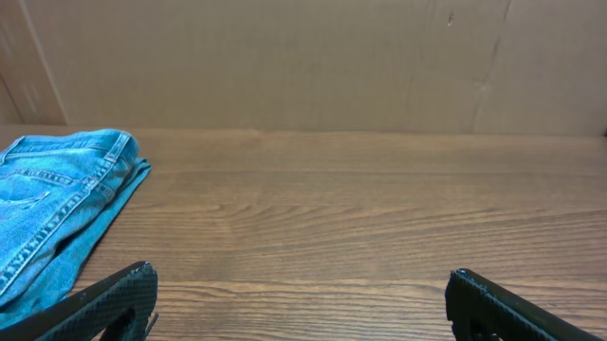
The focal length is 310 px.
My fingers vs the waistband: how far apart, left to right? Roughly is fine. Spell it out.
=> twenty-four centimetres left
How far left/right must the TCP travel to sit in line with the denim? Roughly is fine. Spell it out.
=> twenty-seven centimetres left
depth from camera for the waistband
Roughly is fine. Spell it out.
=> thirty-nine centimetres
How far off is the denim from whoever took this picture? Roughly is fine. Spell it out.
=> thirty-five centimetres
